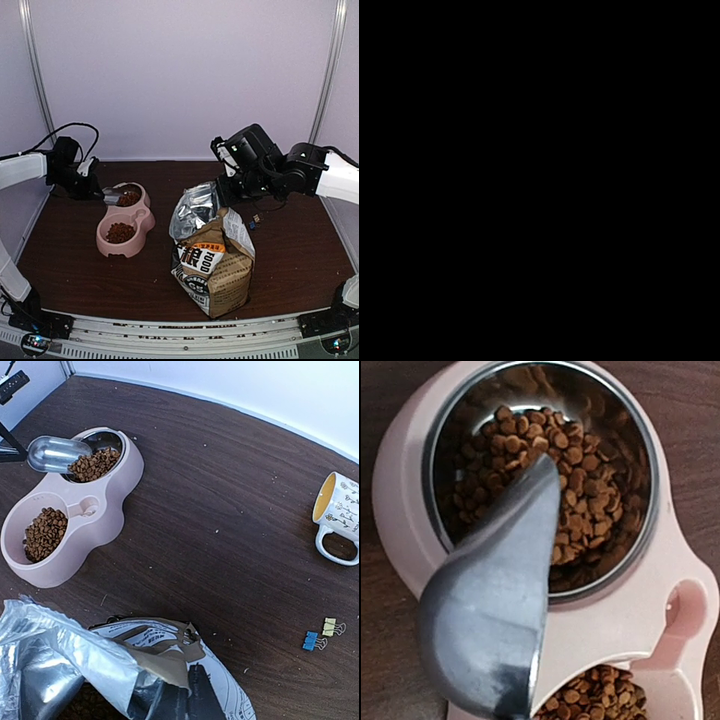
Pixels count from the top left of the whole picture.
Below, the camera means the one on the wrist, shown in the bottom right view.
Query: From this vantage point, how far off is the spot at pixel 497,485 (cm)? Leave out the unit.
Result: 17.7
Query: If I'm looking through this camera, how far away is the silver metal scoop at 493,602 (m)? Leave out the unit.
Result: 0.095
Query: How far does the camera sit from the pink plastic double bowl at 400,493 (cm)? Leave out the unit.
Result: 13.7
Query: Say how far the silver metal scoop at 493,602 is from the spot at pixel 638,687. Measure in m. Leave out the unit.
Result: 0.162
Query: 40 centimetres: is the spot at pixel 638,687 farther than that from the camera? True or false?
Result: false
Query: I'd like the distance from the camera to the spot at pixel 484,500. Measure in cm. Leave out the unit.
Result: 17.9
